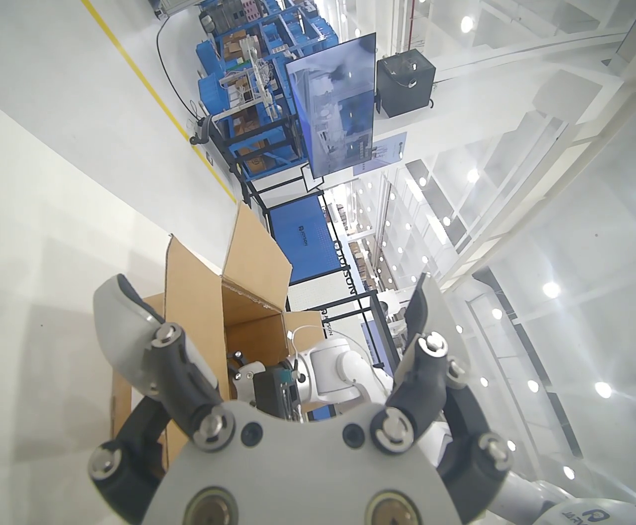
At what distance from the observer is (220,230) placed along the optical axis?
224.9 centimetres

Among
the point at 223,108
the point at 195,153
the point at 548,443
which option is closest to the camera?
the point at 195,153

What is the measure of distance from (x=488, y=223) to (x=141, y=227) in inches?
207.95

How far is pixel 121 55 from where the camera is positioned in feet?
4.616

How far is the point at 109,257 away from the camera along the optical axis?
1.036 feet

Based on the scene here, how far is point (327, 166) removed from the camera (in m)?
3.054

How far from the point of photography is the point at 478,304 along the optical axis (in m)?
5.538

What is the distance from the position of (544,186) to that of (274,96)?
14.471ft

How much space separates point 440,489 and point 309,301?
340.9 cm

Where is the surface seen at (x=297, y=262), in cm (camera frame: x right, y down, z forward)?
(-31.7, -0.3, 369.0)

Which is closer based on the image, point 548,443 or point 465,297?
point 548,443

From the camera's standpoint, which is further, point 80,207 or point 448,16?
point 448,16

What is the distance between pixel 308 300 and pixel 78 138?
2.860m

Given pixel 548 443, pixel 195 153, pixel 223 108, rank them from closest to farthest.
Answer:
pixel 195 153
pixel 223 108
pixel 548 443

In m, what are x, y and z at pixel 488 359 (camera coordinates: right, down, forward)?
(3.818, 2.169, 5.311)

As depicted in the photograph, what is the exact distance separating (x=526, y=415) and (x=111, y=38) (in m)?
7.942

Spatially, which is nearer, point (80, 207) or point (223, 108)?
point (80, 207)

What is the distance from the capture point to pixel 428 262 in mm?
6095

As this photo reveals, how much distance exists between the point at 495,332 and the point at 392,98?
16.744 ft

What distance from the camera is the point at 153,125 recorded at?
1600 millimetres

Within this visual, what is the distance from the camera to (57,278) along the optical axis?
0.788 feet

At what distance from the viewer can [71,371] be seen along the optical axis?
22.7cm

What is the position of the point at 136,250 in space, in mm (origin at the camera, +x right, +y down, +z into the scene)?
(-299, -21, 370)
